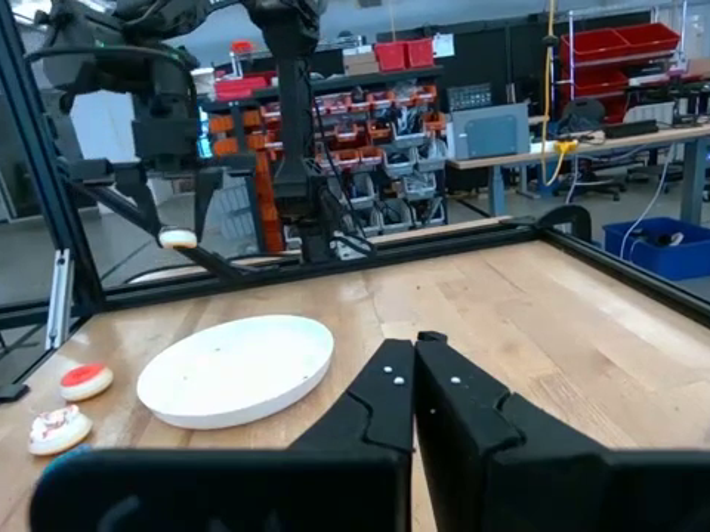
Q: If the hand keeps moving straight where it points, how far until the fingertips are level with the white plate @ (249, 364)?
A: roughly 33.2 centimetres
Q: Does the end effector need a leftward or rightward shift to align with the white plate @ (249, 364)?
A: left
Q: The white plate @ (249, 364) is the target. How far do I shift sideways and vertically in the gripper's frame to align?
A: 13.0 centimetres to the left, then 21.2 centimetres down
